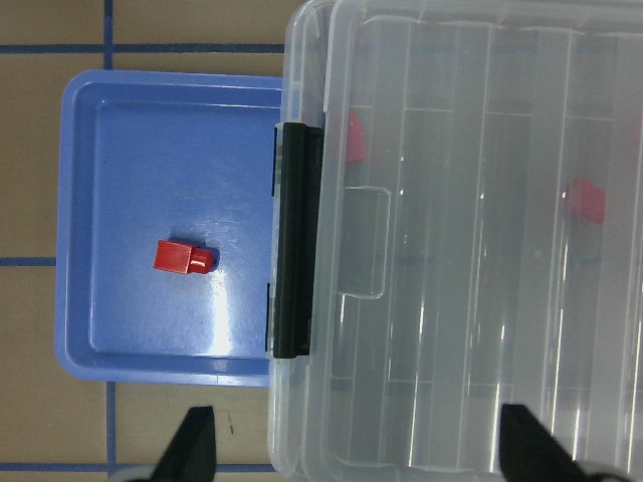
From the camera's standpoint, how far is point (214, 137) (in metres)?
0.525

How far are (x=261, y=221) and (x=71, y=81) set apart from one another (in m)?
0.253

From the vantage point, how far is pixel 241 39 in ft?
1.724

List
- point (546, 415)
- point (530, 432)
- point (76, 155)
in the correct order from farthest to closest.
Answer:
point (76, 155) > point (546, 415) > point (530, 432)

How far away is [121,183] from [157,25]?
0.603 ft

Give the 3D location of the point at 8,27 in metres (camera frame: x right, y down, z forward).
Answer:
(-0.363, -0.244, 0.528)

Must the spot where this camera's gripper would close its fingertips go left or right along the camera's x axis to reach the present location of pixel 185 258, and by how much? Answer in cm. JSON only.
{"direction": "left", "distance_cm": 16.4}

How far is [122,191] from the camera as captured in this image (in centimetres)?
52.5

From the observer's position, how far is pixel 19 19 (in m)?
0.527

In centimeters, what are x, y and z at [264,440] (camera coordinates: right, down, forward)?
(-7.0, 22.8, 52.9)

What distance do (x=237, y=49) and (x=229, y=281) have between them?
0.263 meters

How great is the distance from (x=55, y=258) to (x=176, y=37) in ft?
0.940

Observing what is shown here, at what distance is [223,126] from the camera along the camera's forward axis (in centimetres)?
52.4

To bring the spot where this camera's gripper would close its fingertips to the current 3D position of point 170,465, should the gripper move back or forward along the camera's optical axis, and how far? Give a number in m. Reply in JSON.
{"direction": "back", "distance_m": 0.049}

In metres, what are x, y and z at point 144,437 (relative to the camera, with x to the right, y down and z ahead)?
(-0.208, 0.226, 0.531)

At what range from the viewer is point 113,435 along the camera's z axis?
1.744ft

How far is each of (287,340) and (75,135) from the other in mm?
346

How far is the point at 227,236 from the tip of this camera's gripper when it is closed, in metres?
0.391

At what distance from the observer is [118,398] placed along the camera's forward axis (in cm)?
53.0

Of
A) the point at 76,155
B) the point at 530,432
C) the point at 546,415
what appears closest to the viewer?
the point at 530,432

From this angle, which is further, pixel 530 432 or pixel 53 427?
pixel 53 427

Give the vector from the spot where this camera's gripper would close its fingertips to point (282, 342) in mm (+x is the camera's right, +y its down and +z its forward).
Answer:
(-44, 19, 190)

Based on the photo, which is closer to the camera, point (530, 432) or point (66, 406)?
point (530, 432)

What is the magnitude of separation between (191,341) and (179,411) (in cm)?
8.1

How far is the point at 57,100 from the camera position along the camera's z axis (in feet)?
1.731

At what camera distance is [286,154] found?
35.0 centimetres
